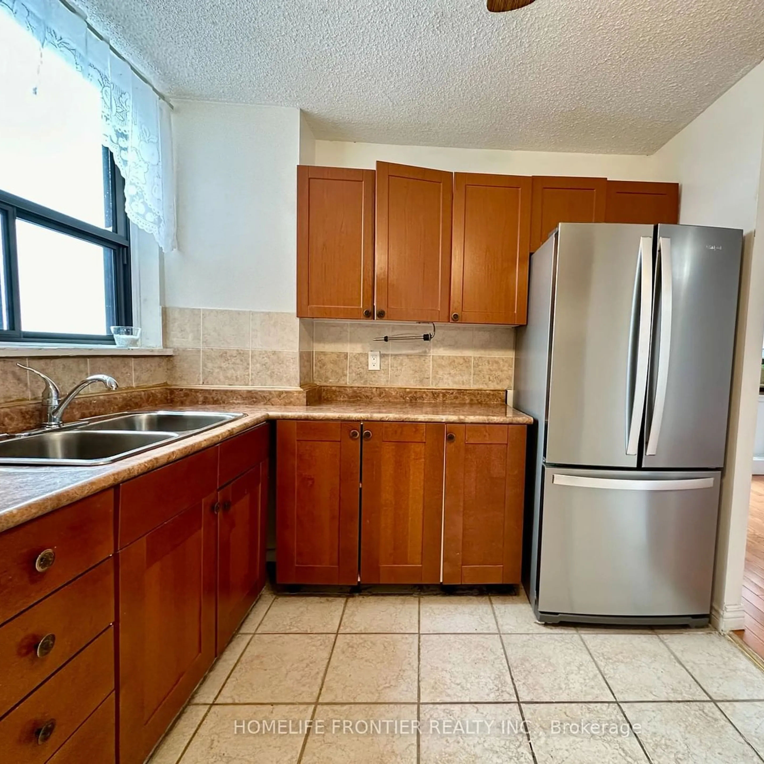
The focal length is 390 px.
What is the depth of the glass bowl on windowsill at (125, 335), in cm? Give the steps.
Opposite edges: (110, 330), (140, 330)
Physical size ≈ 14.7 cm
Apparent size = 140 - 110 = 30 px
Depth = focal length × physical size / apparent size = 390 × 14.7 / 30 = 191.1 cm
